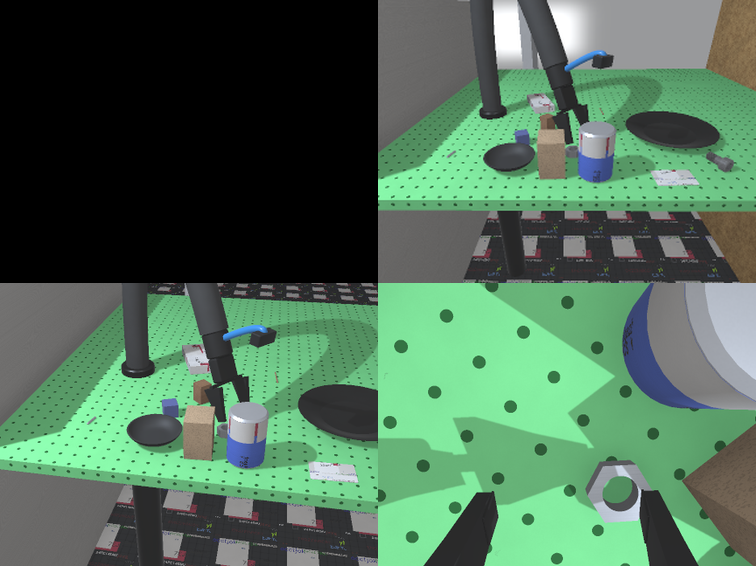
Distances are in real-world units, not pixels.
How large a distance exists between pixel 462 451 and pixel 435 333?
0.068 meters

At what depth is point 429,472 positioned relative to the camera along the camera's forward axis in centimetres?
20.8

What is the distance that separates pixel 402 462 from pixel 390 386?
43 mm

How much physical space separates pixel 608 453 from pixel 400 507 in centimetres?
12.5

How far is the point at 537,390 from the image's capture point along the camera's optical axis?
8.16 inches

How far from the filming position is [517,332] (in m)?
0.205

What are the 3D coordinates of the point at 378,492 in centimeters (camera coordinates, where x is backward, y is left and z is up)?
(-20.8, 10.8, -3.9)

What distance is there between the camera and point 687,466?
0.211 meters

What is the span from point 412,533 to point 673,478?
15.8 centimetres

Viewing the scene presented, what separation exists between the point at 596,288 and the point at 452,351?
8.9 centimetres

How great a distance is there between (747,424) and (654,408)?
59mm

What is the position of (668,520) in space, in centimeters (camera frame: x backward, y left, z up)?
(-14.7, -4.3, -4.1)

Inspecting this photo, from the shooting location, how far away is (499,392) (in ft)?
0.678

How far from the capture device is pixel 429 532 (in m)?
0.210

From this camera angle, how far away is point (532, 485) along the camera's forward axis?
0.210m

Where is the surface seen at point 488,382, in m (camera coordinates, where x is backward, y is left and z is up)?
(-0.206, 0.045, 0.024)

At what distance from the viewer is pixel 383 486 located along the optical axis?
208 mm

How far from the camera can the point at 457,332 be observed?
205mm
